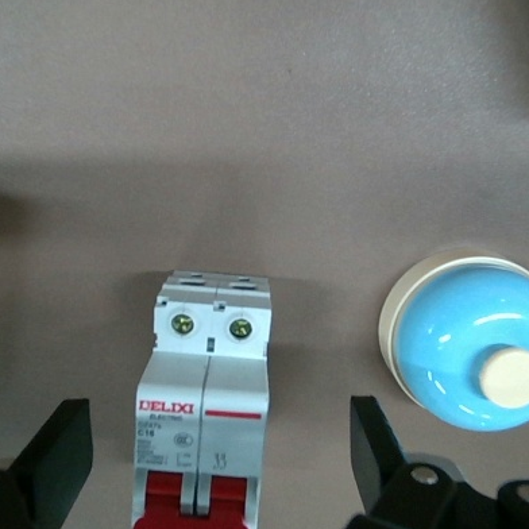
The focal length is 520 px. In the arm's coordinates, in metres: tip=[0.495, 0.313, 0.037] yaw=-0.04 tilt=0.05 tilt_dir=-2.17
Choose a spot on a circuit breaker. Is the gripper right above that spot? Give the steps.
Circuit breaker: at (205, 409)
Where the gripper would land: (220, 413)
Gap right in the picture ≈ -0.001 m
Gap up in the picture ≈ 0.015 m
Picture right, in the arm's axes = (cos(yaw), sin(yaw)) = (cos(-0.04), sin(-0.04)) = (0.999, -0.040)
Picture up, in the arm's axes = (-sin(yaw), cos(yaw)) = (0.040, 0.999)
Move = gap right * picture right + gap up * picture up = -0.001 * (0.999, -0.040) + 0.015 * (0.040, 0.999) = (0.000, 0.015) m
New position = tip + move = (0.495, 0.313) + (0.000, 0.015) = (0.495, 0.328) m
Distance to move = sqrt(0.000^2 + 0.015^2) = 0.015 m
Lined up (within 0.02 m)? 0.015 < 0.02, so yes
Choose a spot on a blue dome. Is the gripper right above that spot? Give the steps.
Blue dome: at (475, 351)
Where the gripper would land: (220, 413)
Gap right in the picture ≈ 0.080 m
Gap up in the picture ≈ 0.018 m
Picture right, in the arm's axes = (cos(yaw), sin(yaw)) = (cos(-0.04), sin(-0.04)) = (0.999, -0.040)
Picture up, in the arm's axes = (-sin(yaw), cos(yaw)) = (0.040, 0.999)
Move = gap right * picture right + gap up * picture up = 0.080 * (0.999, -0.040) + 0.018 * (0.040, 0.999) = (0.081, 0.015) m
New position = tip + move = (0.495, 0.313) + (0.081, 0.015) = (0.576, 0.328) m
Distance to move = sqrt(0.081^2 + 0.015^2) = 0.082 m
Lined up (within 0.02 m)? 0.082 >= 0.02, so no
